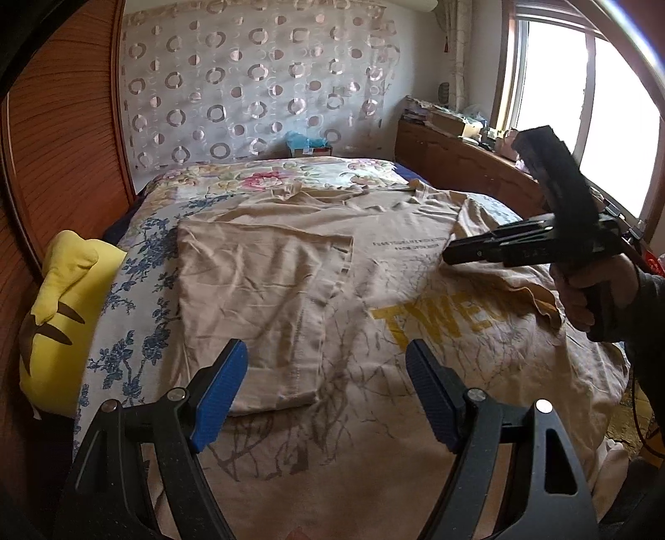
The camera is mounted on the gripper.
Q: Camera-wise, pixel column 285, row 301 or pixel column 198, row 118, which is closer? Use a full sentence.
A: Comparing pixel column 285, row 301 with pixel column 198, row 118, the nearer to the camera is pixel column 285, row 301.
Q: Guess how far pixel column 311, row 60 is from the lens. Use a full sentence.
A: The camera sees pixel column 311, row 60 at a depth of 136.7 cm.
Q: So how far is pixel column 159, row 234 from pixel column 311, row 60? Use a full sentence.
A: Going straight from pixel column 159, row 234 to pixel column 311, row 60 covers 190.7 cm.
